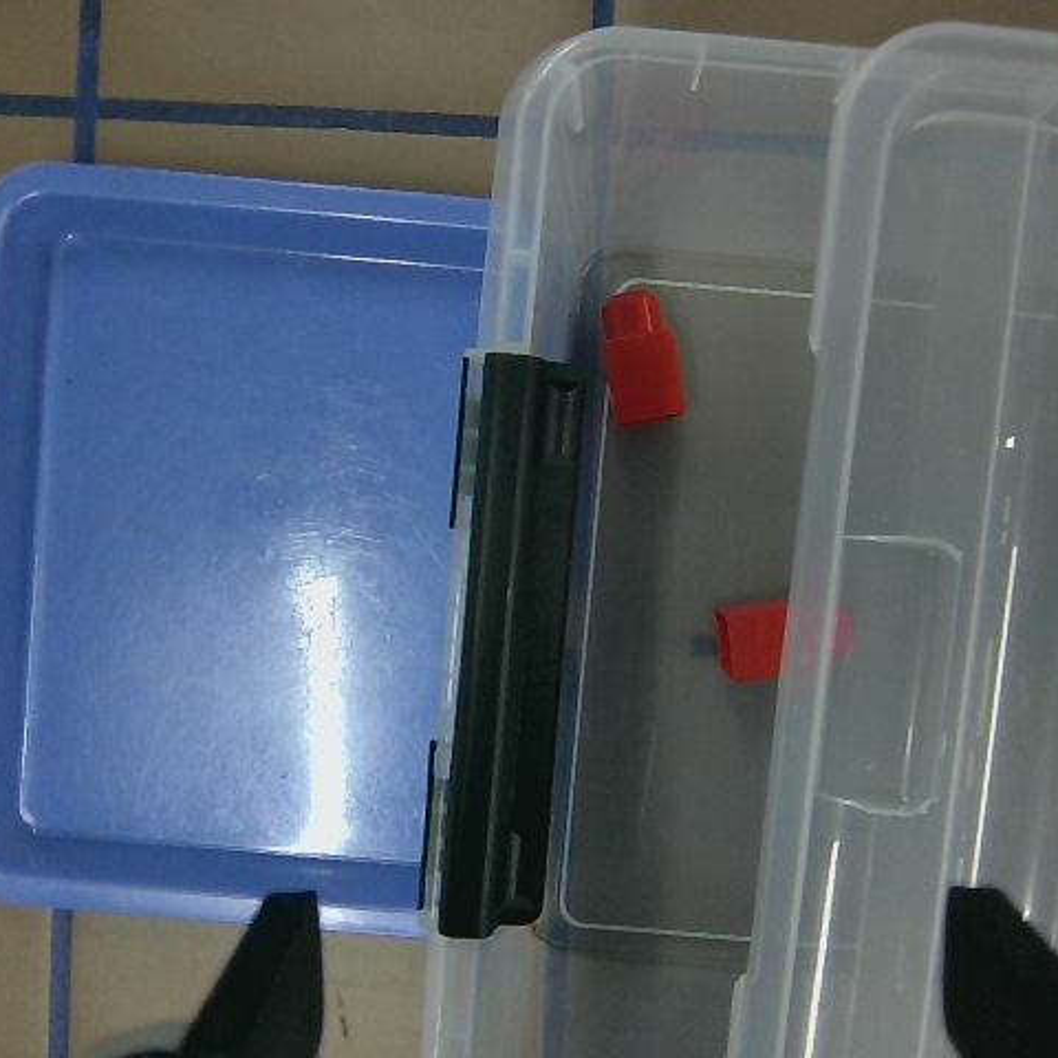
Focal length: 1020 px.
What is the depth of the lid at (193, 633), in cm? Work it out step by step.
Real size ≈ 33.1 cm
Endpoints: (169, 910), (233, 179)
Size in the image = √((233 − 169)² + (910 − 179)²) = 734 px
Depth = focal length × real size / size in the image = 1020 × 33.1 / 734 = 46.0 cm
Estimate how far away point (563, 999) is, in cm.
48.9
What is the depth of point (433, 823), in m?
0.322
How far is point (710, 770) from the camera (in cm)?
48.3
